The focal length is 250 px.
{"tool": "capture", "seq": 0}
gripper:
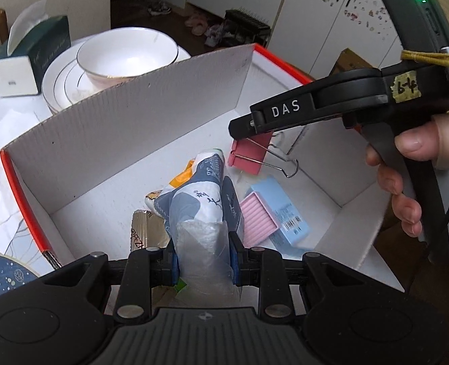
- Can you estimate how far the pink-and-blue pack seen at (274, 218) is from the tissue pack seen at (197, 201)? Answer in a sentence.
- The distance of the tissue pack seen at (197, 201) from the pink-and-blue pack seen at (274, 218) is about 12.9 cm.
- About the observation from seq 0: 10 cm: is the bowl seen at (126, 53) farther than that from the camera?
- yes
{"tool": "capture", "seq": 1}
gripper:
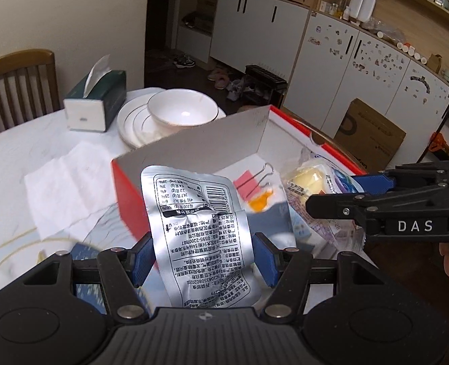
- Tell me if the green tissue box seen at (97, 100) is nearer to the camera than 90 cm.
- yes
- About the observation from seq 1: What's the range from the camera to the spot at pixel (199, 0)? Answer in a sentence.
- The distance from the camera to the spot at pixel (199, 0) comes out to 218.7 cm.
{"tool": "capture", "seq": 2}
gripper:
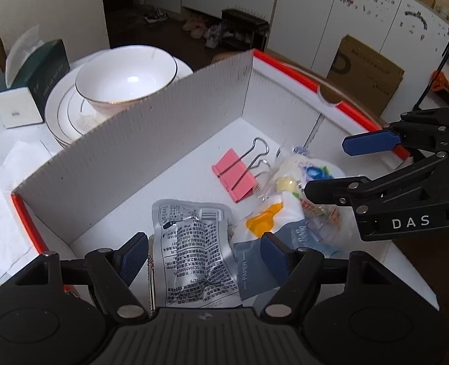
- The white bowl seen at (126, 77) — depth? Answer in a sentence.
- The image puts the white bowl seen at (126, 77) at a depth of 27.2 cm.
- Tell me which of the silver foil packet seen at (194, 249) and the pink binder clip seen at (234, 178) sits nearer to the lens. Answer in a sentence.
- Of the silver foil packet seen at (194, 249) and the pink binder clip seen at (234, 178), the lower depth value goes to the silver foil packet.
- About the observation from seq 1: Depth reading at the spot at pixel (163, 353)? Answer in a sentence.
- The spot at pixel (163, 353) sits 4.5 cm from the camera.
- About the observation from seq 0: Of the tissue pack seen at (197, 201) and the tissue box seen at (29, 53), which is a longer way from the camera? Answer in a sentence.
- From the camera's viewpoint, the farther of the tissue pack seen at (197, 201) and the tissue box seen at (29, 53) is the tissue box.
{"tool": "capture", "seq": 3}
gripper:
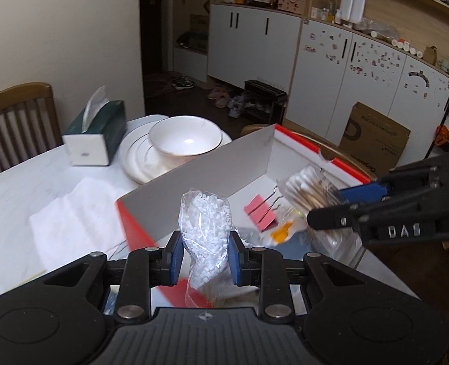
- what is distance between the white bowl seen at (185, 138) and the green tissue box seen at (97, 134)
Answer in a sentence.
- The distance from the white bowl seen at (185, 138) to the green tissue box seen at (97, 134) is 16.0 cm.
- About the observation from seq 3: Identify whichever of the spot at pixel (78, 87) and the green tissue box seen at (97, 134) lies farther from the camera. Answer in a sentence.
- In terms of distance to the camera, between the spot at pixel (78, 87) and the green tissue box seen at (97, 134) the larger belongs to the spot at pixel (78, 87).
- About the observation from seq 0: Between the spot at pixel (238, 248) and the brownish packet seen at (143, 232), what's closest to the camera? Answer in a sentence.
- Comparing the spot at pixel (238, 248) and the brownish packet seen at (143, 232), the smaller distance from the camera belongs to the spot at pixel (238, 248).
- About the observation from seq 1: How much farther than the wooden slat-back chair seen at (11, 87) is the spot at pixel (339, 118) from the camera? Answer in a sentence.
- The range offset of the spot at pixel (339, 118) beyond the wooden slat-back chair seen at (11, 87) is 99.2 cm.
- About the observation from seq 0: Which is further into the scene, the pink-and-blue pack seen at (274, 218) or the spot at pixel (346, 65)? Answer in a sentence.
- Measured from the camera, the farther of the pink-and-blue pack seen at (274, 218) and the spot at pixel (346, 65) is the spot at pixel (346, 65).
